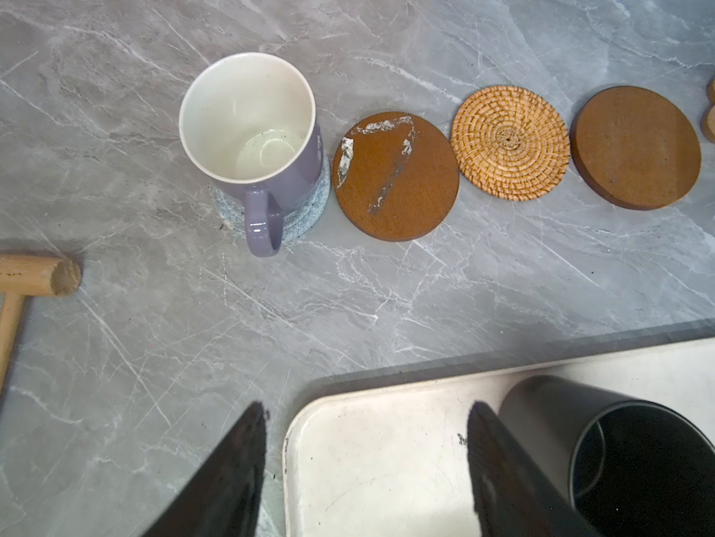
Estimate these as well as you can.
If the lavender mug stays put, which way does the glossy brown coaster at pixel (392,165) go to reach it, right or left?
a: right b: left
b: left

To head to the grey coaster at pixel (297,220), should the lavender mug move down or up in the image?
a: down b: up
a: down

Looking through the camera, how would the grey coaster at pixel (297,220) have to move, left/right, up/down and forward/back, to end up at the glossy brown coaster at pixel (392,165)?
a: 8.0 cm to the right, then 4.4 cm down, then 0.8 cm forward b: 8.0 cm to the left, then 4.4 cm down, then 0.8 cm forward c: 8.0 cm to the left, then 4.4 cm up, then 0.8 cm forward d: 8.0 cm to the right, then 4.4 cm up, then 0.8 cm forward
d: 8.0 cm to the right, then 4.4 cm up, then 0.8 cm forward

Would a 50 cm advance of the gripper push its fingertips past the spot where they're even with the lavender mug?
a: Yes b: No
a: Yes

